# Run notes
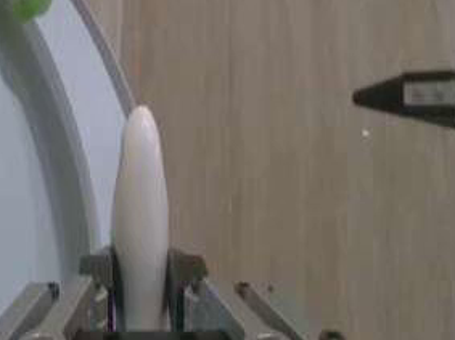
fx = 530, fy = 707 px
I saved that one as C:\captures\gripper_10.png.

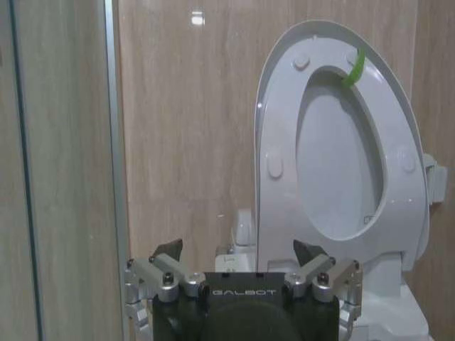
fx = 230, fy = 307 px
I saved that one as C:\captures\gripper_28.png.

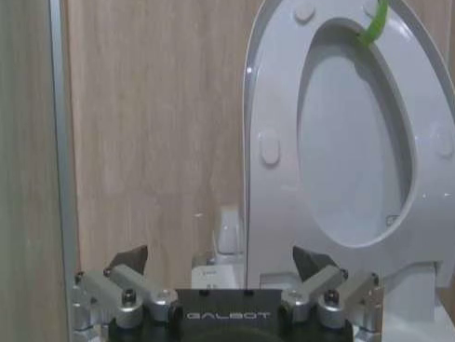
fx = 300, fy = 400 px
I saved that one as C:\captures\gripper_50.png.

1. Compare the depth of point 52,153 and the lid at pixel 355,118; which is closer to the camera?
the lid at pixel 355,118
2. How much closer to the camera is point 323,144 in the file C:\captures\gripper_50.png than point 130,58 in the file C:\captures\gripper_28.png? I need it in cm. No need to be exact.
21 centimeters
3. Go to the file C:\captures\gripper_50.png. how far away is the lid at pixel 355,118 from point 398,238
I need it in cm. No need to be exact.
18 centimeters
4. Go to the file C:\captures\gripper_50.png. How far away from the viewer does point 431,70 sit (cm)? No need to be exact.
56 centimeters
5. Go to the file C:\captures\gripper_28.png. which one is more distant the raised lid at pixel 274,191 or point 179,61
point 179,61
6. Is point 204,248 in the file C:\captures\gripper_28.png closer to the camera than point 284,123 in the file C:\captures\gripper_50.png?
no
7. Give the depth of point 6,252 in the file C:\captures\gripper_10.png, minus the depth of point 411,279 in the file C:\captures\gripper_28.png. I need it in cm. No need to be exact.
-43 centimeters
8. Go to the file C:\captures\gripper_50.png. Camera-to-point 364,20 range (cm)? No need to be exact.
56 centimeters
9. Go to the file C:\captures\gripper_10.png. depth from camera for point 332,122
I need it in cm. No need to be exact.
80 centimeters
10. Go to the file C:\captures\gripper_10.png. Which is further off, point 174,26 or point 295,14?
point 174,26
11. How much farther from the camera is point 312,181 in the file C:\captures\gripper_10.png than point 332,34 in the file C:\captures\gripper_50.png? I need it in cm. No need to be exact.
23 centimeters
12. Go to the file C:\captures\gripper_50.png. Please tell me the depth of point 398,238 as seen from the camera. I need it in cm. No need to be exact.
53 centimeters
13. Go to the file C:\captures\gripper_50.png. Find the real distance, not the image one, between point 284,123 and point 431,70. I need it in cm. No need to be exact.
29 centimeters
